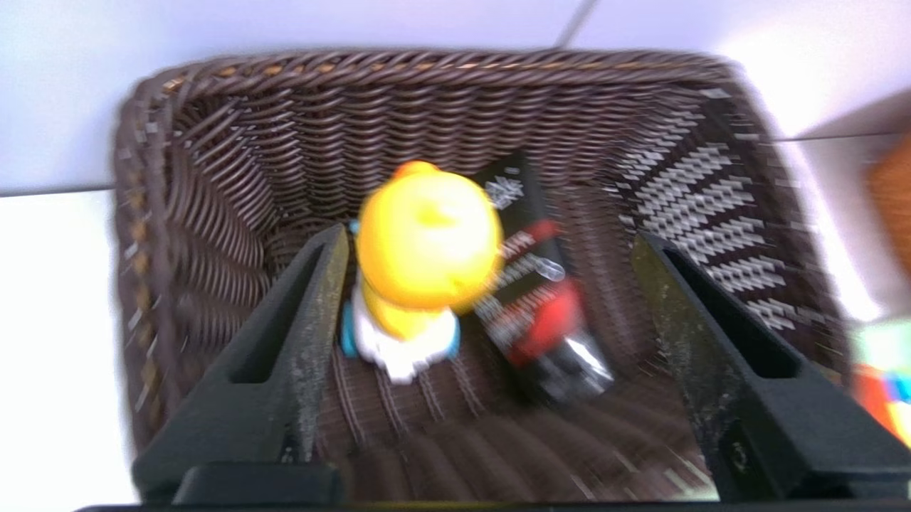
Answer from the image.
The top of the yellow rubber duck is 14.0 cm above the tabletop.
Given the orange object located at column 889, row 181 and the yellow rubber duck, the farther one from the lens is the orange object.
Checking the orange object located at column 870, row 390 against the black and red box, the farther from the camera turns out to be the orange object.
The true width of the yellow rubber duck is 4.6 cm.
